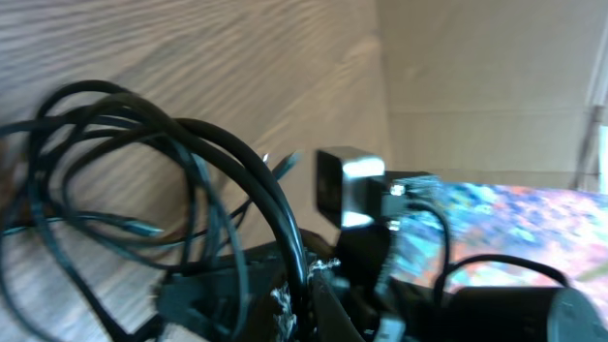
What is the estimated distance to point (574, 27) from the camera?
60.3 centimetres

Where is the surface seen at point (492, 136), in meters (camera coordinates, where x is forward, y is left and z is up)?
(0.783, -0.472, 0.087)

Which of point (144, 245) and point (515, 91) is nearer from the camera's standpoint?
point (144, 245)

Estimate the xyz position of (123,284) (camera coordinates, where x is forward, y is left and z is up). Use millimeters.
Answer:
(223, 129, -81)

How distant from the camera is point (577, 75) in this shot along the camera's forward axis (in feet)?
2.103

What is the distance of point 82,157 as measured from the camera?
0.619 ft

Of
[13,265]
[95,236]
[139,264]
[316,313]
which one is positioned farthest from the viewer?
[139,264]

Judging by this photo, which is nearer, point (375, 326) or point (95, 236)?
point (375, 326)

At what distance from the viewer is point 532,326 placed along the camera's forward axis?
148 millimetres

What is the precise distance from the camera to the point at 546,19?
614 millimetres

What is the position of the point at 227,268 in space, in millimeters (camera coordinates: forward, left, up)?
(156, 38, -49)

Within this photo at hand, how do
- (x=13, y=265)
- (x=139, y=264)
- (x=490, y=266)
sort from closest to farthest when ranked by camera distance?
(x=13, y=265), (x=139, y=264), (x=490, y=266)

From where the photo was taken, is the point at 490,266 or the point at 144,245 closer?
the point at 144,245

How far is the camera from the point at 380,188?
0.518 ft

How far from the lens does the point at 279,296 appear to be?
73 mm

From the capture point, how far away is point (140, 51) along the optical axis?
0.740 feet

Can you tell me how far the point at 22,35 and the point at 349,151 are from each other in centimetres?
18.7

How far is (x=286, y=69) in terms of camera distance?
395mm

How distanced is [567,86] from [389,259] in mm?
745

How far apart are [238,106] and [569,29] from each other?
2.245ft

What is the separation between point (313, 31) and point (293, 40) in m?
0.060

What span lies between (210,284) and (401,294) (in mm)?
117

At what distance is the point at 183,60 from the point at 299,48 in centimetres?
20.1
